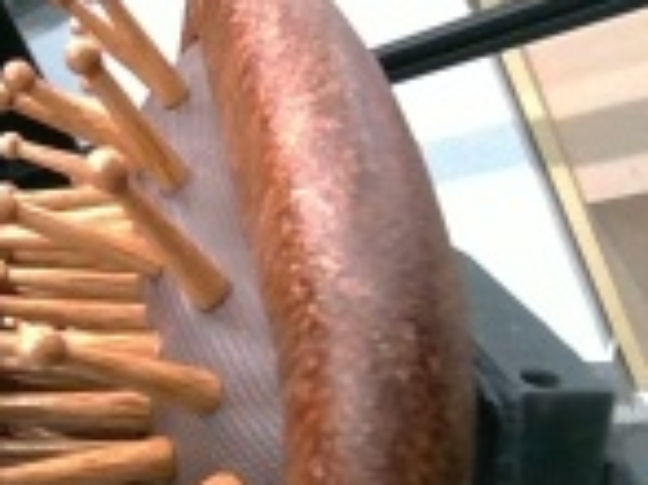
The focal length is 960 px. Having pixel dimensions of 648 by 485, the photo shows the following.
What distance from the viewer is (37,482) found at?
83mm

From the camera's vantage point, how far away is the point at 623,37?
1315 mm

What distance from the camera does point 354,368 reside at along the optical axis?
70 millimetres

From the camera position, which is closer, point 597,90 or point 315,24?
point 315,24

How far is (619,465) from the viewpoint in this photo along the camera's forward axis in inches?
3.27

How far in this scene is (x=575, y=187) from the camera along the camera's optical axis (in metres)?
1.449

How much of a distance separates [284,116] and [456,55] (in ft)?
3.248

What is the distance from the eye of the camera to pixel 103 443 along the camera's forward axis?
90mm

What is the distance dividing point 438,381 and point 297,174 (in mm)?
19

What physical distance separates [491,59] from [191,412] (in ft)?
4.363

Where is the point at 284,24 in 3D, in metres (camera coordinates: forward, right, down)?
(0.089, -0.004, -0.020)

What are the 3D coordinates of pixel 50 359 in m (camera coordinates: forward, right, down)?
(0.085, -0.025, 0.011)

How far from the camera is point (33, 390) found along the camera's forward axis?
0.089 meters

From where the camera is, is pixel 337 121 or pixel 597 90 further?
pixel 597 90

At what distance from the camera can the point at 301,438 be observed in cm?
7.1

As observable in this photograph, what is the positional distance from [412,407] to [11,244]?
0.054m

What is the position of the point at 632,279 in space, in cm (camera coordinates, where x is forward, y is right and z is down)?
(157.4, 44.2, 5.6)

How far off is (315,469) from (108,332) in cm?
3.8

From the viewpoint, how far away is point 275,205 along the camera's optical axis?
0.078m
